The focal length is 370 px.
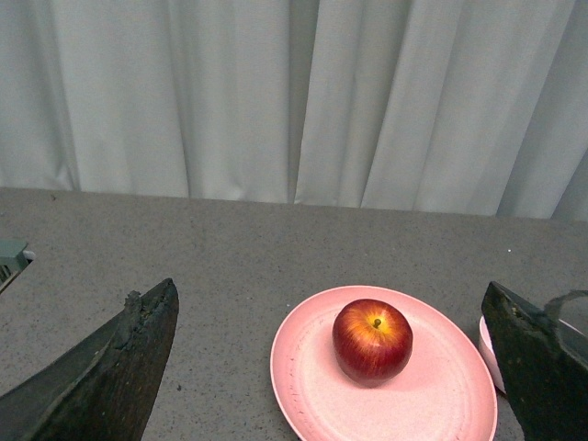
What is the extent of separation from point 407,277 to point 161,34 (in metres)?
0.518

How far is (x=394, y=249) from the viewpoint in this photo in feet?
1.971

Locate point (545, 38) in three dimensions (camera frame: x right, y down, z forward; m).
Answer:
(0.377, -0.282, 0.544)

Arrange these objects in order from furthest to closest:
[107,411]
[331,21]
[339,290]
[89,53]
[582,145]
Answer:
[582,145] → [89,53] → [331,21] → [339,290] → [107,411]

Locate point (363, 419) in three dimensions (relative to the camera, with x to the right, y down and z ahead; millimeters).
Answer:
(68, 186, 352)

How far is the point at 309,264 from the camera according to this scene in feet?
1.819

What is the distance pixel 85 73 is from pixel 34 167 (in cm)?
22.5

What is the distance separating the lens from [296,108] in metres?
0.617

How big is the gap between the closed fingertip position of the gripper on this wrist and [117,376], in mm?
55

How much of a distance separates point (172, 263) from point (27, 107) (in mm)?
376

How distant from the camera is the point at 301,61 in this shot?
1.890 feet

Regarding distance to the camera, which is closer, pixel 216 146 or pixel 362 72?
pixel 362 72

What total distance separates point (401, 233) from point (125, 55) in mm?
530

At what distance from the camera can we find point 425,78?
56.1 centimetres

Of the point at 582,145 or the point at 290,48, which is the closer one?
the point at 290,48

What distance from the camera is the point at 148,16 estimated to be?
20.89 inches

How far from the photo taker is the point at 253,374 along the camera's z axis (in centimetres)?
39.3

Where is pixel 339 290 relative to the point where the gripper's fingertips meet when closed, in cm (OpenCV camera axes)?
(4.8, 6.4, 36.6)

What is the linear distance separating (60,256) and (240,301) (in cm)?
28.6

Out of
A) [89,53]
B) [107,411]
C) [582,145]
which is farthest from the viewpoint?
[582,145]

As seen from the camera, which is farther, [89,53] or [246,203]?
[246,203]

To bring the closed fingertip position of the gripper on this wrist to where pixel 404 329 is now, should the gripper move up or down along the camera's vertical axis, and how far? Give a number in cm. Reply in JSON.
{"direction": "down", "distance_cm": 8.4}

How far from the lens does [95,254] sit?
54.5cm

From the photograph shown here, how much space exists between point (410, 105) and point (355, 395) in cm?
44.0

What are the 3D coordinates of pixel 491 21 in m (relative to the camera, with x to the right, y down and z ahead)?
(0.289, -0.299, 0.531)

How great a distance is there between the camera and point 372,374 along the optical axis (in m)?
0.351

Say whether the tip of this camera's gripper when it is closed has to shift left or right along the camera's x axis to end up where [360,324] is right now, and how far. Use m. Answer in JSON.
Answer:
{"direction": "right", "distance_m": 0.056}
